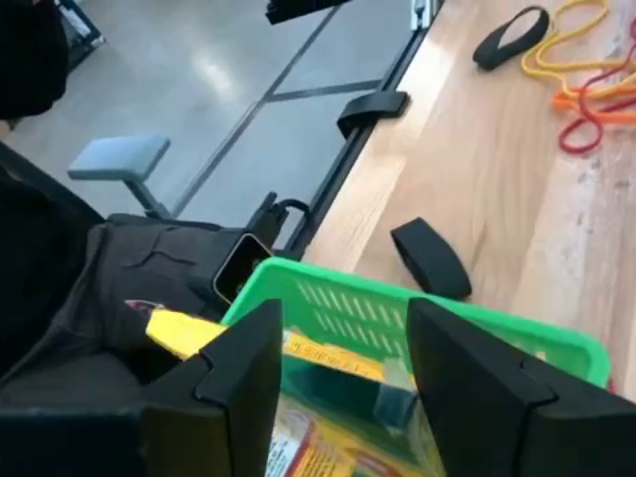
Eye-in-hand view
Prompt: How far to the side of the end effector does the green basket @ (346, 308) lie? Tell me briefly.
Response: 1.0 cm right.

Prompt: Along the approach axis, how far is the green basket ahead of the jaws? Tell me briefly.
Response: About 7.9 cm.

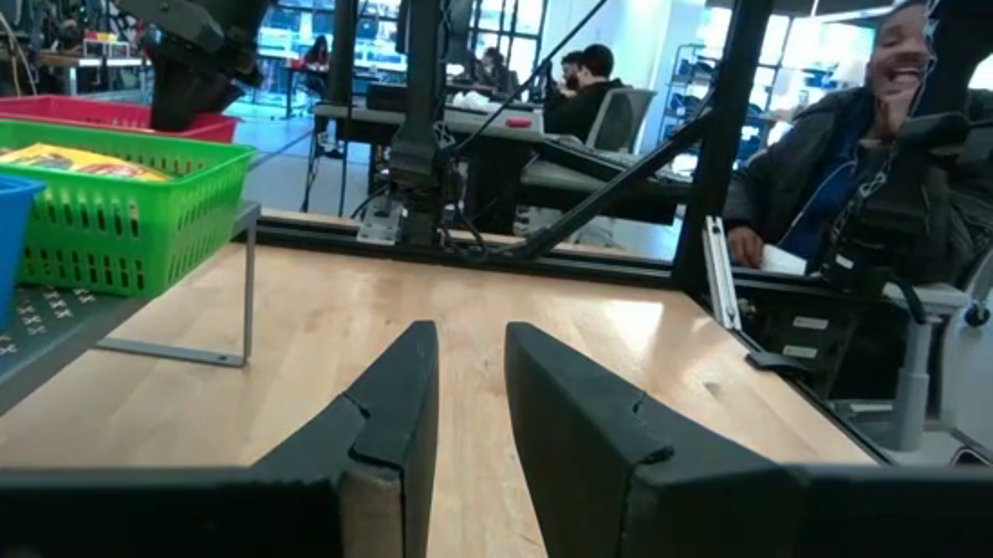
Prompt: How far to the side of the end effector does the green basket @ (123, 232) lie? Tell me briefly.
Response: 13.9 cm left.

Prompt: Along the approach axis, how far is the green basket ahead of the jaws? Tell me briefly.
Response: About 14.0 cm.

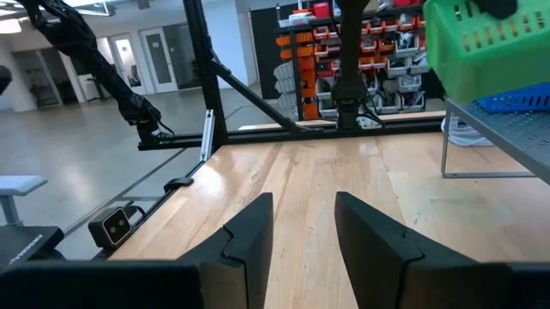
Prompt: How far to the side of the end effector does the green basket @ (487, 51) lie? Tell me briefly.
Response: 14.0 cm right.

Prompt: Along the approach axis, how far is the green basket @ (487, 51) ahead of the jaws? Tell me briefly.
Response: About 11.5 cm.

